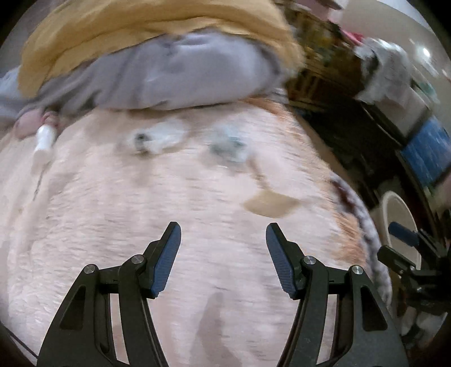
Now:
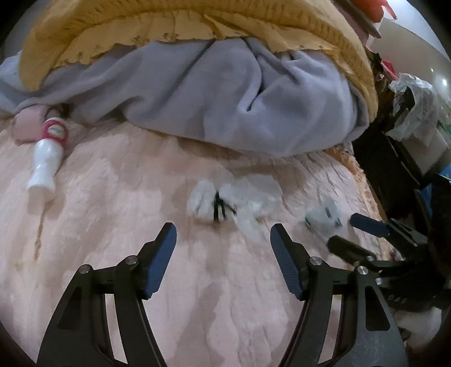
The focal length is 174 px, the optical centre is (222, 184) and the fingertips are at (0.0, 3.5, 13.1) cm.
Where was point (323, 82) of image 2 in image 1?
[200, 47]
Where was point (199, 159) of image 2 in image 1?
[141, 120]
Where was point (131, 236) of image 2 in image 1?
[94, 170]
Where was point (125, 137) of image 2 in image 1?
[93, 115]
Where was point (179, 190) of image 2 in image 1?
[124, 140]
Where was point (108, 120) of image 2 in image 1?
[85, 110]
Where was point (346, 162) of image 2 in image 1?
[268, 107]
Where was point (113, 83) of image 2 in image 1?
[84, 84]
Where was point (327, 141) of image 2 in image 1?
[229, 88]
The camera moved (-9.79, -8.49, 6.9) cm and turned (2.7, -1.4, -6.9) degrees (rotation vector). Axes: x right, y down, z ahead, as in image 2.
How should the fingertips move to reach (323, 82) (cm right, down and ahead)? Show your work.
Same point in image 1: (200, 47)
Lens distortion: too large to triangulate
Depth by eye ≈ 12.2 cm
Right of the camera ≈ 9.4 cm
Down from the camera ≈ -9.5 cm
From the fingertips = (right, down, depth) − fingertips = (9.4, -9.5, 12.2) − (0.0, 3.5, 13.1) = (9.4, -13.0, -0.9) cm
Between the fingers? no
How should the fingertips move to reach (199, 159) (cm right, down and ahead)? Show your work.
Same point in image 1: (141, 120)
Lens distortion: too large to triangulate
Depth by eye ≈ 20.6 cm
Right of the camera = (x − centre x) × depth ÷ focal length = (199 − 222) × 20.6 ÷ 174 = -2.7 cm
Down from the camera = (y − centre y) × depth ÷ focal length = (159 − 184) × 20.6 ÷ 174 = -3.0 cm
From the fingertips = (right, down, depth) − fingertips = (-2.7, -3.0, 20.6) − (0.0, 3.5, 13.1) = (-2.7, -6.5, 7.5) cm
Between the fingers? no
